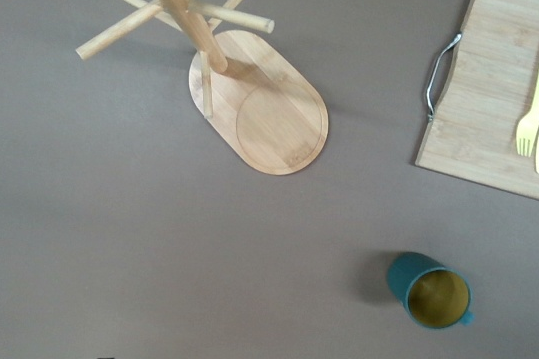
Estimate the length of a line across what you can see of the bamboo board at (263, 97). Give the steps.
Physical size ~ 13.5 cm
Edge pixels: (223, 138), (293, 68)
Apparent size = sqrt((293 - 223)**2 + (138 - 68)**2) = 99 px
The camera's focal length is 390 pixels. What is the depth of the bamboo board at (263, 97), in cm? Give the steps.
Depth = focal length * physical size / apparent size = 390 * 13.5 / 99 = 53.2 cm
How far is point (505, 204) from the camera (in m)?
0.552
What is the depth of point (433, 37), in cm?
51.8
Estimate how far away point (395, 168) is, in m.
0.553
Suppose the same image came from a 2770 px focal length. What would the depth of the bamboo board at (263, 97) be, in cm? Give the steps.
Depth = focal length * physical size / apparent size = 2770 * 13.5 / 99 = 377.7 cm
